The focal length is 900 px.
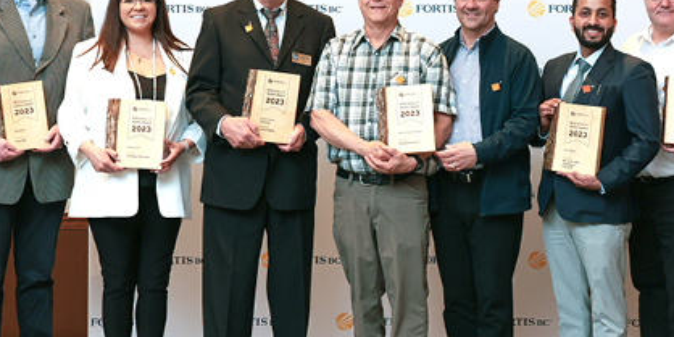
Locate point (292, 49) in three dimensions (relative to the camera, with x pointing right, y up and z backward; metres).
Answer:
(-0.16, 0.43, -3.25)

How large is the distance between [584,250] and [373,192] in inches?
30.2

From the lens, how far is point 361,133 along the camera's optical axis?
313 centimetres

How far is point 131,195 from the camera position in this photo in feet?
10.7

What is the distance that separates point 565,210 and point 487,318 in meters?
0.49

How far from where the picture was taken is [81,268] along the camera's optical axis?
15.5 ft

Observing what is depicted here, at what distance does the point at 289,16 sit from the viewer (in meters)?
3.28

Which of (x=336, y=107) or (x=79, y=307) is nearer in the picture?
(x=336, y=107)

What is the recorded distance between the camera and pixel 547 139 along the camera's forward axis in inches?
123

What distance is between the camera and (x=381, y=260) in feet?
10.4

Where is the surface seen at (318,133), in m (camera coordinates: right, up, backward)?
(-0.06, 0.13, -3.22)

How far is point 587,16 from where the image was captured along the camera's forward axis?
2989mm

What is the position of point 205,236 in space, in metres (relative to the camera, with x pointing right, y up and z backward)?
(-0.46, -0.24, -3.35)

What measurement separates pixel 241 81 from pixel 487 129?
890mm

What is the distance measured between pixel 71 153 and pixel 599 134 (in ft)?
6.11

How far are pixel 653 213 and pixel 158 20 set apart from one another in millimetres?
1956

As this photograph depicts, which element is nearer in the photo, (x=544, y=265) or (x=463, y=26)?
(x=463, y=26)

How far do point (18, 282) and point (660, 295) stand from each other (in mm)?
2426

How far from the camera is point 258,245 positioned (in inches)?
131

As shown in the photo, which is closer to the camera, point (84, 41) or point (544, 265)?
point (84, 41)

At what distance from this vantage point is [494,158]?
9.97ft
